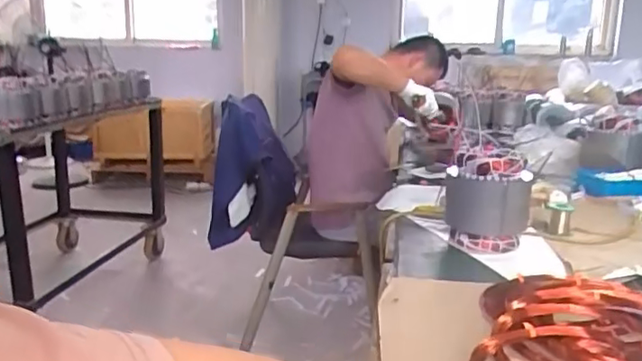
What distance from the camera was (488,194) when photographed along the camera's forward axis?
1.184 metres

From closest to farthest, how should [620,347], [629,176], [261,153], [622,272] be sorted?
[620,347]
[622,272]
[629,176]
[261,153]

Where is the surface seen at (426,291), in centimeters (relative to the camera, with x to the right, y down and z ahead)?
(17.3, 18.3, 96.0)

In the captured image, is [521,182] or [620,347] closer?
[620,347]

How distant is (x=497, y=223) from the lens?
4.056 feet

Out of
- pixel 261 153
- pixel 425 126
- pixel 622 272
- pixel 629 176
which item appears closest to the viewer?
pixel 622 272

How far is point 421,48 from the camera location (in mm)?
2272

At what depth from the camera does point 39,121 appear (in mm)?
2325

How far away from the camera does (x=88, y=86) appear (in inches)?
97.90

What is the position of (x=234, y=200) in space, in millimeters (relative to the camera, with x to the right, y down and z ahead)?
(-311, 73, 2100)

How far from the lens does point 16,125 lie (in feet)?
6.851

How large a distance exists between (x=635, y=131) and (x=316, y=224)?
1204 mm

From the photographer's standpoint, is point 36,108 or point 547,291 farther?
point 36,108

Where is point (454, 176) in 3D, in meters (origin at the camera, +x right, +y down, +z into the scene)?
(0.275, -0.008, 1.195)

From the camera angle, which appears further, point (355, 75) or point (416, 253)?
point (355, 75)

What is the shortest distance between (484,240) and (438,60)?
127.7 centimetres

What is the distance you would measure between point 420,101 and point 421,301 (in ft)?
4.196

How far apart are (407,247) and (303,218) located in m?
1.230

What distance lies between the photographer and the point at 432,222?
1323 mm

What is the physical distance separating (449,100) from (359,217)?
1.858 ft

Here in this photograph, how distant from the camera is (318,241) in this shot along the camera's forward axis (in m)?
2.369

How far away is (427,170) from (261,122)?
74.9 cm

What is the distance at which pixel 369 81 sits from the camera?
6.585 feet
